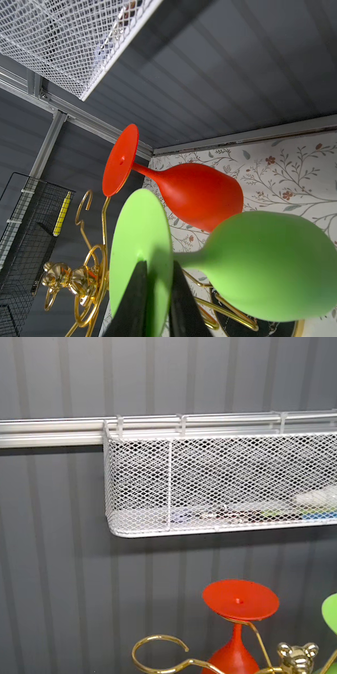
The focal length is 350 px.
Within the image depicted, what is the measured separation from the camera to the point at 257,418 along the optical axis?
20.64 inches

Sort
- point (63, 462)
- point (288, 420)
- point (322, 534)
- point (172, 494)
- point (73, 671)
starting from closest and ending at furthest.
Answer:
point (172, 494) → point (63, 462) → point (288, 420) → point (73, 671) → point (322, 534)

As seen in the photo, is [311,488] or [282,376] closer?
[311,488]

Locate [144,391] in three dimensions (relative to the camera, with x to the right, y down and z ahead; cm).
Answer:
(-3.6, -14.3, 50.1)

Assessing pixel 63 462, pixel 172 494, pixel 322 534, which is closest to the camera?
pixel 172 494

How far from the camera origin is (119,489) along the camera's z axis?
399mm

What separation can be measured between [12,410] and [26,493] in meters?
0.107

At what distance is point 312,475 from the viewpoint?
46.1 cm

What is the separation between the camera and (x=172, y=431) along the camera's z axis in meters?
0.501

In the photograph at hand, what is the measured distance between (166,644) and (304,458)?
370 millimetres

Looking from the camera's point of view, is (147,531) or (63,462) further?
(63,462)

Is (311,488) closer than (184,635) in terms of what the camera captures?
Yes

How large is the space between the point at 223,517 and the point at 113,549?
0.195 meters

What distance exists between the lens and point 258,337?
1.708ft

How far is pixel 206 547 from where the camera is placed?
592 millimetres

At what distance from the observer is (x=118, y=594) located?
0.573m

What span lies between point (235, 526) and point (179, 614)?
236mm

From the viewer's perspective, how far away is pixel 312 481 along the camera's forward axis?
466 millimetres

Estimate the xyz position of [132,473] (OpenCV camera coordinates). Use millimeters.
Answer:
(-42, -31, 396)

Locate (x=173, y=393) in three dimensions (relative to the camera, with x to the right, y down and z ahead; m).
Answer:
(0.004, -0.141, 0.511)

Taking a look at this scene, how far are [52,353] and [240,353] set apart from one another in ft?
0.825

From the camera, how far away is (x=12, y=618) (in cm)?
53.5

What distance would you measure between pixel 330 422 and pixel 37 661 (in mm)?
580
